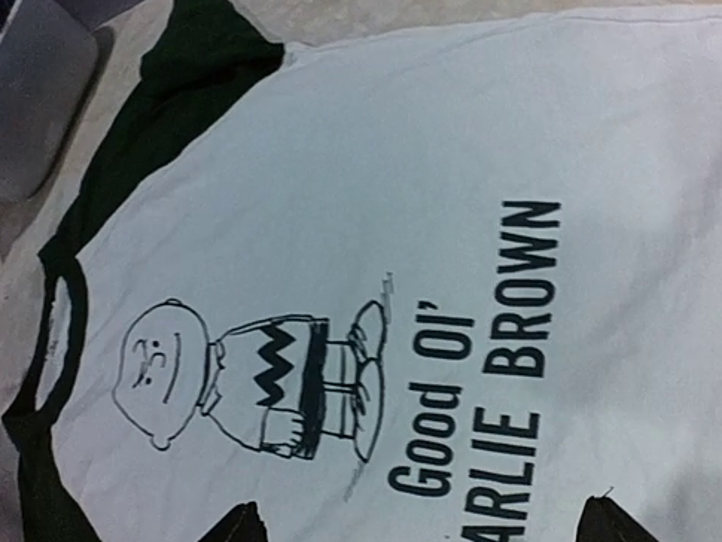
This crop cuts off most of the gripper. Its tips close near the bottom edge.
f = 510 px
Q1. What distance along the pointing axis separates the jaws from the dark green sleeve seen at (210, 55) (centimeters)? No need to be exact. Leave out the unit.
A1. 36

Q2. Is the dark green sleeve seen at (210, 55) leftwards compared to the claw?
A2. yes

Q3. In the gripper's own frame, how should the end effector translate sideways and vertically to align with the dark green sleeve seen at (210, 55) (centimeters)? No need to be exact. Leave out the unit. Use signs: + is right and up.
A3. -17, 9

